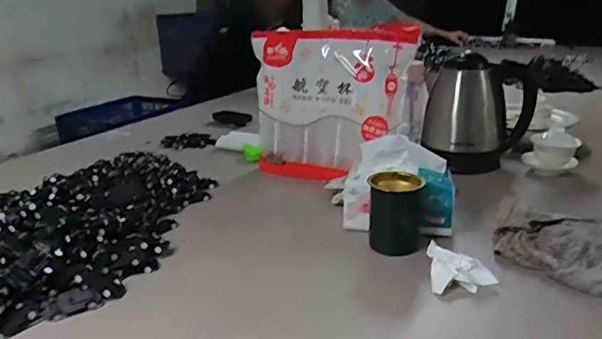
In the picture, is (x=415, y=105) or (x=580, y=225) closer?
(x=580, y=225)

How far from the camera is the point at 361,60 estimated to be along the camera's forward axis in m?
0.96

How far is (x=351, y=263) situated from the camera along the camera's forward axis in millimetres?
708

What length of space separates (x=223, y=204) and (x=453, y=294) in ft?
1.45

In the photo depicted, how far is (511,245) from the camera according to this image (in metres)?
0.74

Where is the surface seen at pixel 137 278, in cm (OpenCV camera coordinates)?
(-20.8, 13.9, 69.1)

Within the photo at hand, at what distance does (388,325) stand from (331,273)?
100mm

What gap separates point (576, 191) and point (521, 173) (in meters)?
0.10

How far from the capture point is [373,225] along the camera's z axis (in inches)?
29.94

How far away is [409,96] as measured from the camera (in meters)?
1.28

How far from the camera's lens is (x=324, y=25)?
1.06 m

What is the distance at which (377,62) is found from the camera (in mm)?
945

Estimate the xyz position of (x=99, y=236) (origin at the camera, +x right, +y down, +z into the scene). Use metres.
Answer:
(-0.271, 0.090, 0.729)

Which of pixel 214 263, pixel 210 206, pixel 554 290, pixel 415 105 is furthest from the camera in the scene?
pixel 415 105

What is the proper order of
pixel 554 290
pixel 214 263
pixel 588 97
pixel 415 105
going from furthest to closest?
pixel 588 97 > pixel 415 105 > pixel 214 263 > pixel 554 290

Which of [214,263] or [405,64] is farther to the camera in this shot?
[405,64]

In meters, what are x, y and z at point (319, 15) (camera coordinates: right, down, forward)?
(0.035, -0.299, 1.053)

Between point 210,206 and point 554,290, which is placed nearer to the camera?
point 554,290

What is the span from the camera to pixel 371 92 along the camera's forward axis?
37.32 inches

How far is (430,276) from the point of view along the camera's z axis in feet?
2.26

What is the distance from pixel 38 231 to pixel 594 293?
0.69 meters

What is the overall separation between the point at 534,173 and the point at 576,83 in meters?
0.85

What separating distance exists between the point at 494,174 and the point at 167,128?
0.84 m
